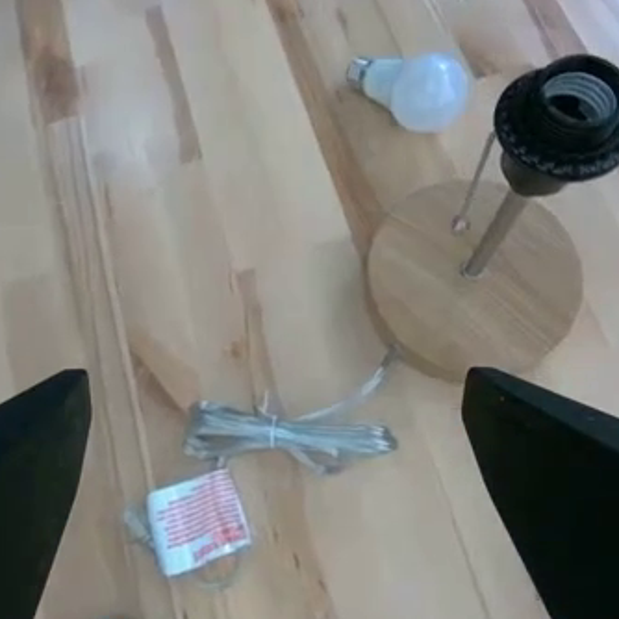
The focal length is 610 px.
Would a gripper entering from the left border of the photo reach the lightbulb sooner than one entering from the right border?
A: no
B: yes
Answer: A
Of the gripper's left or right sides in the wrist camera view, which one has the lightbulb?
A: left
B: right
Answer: B
